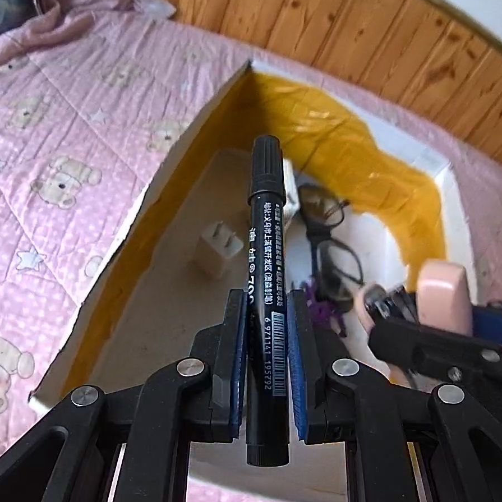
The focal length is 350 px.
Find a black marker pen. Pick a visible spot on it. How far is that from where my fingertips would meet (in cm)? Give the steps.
Where the fingertips would meet: at (262, 301), depth ≈ 13.1 cm
Black marker pen: at (266, 298), depth ≈ 11.5 cm
Forward = object depth − fingertip depth = 11.5 − 13.1 = -1.6 cm
Right of the fingertips ≈ 0.1 cm
Down from the fingertips ≈ -0.5 cm
Straight-line distance = √(forward² + right² + down²) = √((-1.6)² + 0.1² + (-0.5)²) = 1.7 cm
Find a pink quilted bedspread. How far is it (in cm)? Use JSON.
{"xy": [70, 103], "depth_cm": 34.8}
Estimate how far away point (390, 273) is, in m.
0.345
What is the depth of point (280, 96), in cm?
31.3
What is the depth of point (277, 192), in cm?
14.1
